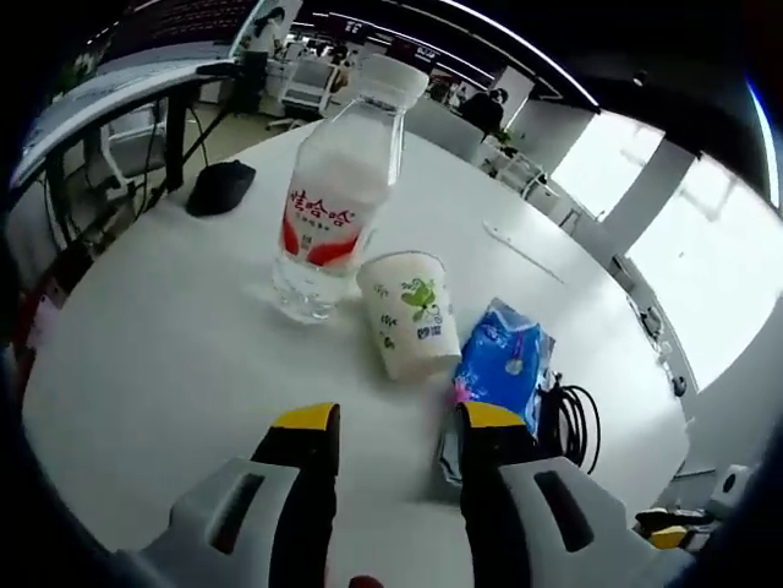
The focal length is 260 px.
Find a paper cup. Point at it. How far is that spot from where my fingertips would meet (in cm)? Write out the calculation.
Where the fingertips would meet: pixel (394, 391), depth ≈ 12.4 cm
Paper cup: pixel (410, 312), depth ≈ 16.5 cm
Ahead = object depth - fingertip depth = 16.5 - 12.4 = 4.1 cm
Right of the fingertips ≈ 1.0 cm
Down from the fingertips ≈ -3.7 cm
Total distance = √(ahead² + right² + down²) = √(4.1² + 1.0² + (-3.7)²) = 5.6 cm
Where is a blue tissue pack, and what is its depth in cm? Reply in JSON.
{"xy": [502, 368], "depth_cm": 21.1}
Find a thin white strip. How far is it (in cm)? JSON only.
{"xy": [503, 237], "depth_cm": 49.8}
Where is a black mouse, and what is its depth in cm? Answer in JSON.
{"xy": [220, 186], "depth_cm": 19.2}
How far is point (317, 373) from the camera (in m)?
0.16
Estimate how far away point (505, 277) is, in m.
0.38
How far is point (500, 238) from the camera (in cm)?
48.8
